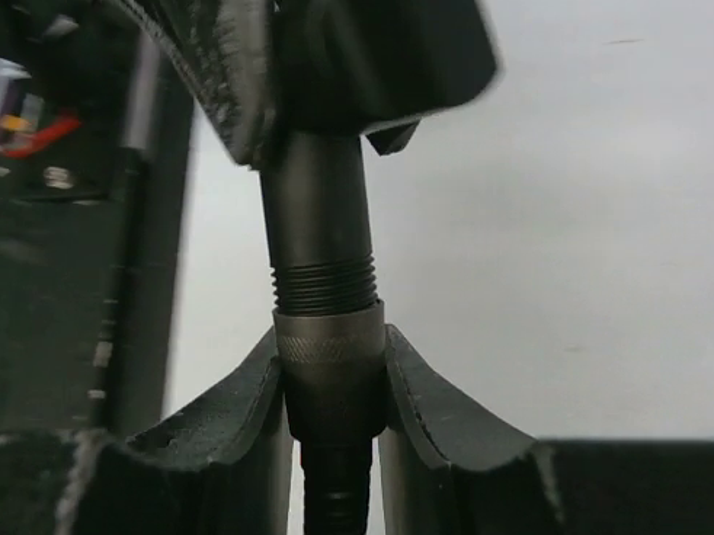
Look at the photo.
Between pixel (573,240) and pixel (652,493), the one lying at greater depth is pixel (573,240).
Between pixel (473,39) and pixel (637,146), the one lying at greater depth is pixel (637,146).
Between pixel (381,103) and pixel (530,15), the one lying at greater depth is pixel (530,15).
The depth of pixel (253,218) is 0.377 meters.
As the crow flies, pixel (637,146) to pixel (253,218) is 0.258 meters.
